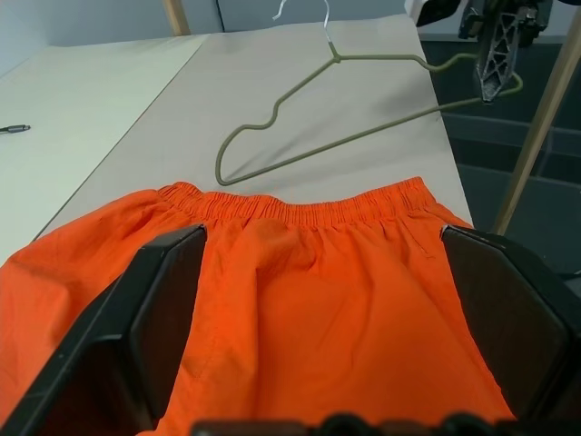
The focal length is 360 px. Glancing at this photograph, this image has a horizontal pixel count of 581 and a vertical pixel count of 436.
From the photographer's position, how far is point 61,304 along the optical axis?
227 mm

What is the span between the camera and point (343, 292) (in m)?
0.226

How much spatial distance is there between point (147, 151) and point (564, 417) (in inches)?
16.40

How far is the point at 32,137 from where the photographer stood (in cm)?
47.1

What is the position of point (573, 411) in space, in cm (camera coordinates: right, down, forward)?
(4.9, 3.3, 6.0)

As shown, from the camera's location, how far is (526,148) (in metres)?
0.673

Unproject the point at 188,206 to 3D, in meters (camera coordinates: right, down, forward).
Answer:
(-0.085, -0.010, 0.298)

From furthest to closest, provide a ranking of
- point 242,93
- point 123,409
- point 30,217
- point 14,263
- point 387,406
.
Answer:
point 242,93, point 30,217, point 14,263, point 387,406, point 123,409

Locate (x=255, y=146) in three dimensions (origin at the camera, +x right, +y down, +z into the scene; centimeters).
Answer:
(-3.6, -7.6, 37.5)

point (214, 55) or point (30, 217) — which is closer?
point (30, 217)

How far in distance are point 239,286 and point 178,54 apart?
0.550m

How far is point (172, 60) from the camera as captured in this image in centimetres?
60.3

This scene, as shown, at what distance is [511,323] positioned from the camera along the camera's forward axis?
0.238 ft

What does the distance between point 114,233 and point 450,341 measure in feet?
0.825

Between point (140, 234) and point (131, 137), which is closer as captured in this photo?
point (140, 234)

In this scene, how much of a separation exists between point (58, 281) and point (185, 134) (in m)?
0.226

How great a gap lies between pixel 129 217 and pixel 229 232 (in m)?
0.089

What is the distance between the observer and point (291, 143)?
370mm

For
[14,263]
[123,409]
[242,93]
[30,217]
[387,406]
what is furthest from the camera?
[242,93]

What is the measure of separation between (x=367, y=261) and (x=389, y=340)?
57 millimetres

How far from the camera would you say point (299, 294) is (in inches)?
8.94

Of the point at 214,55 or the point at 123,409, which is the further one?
the point at 214,55

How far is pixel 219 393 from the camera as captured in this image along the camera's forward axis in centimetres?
17.1
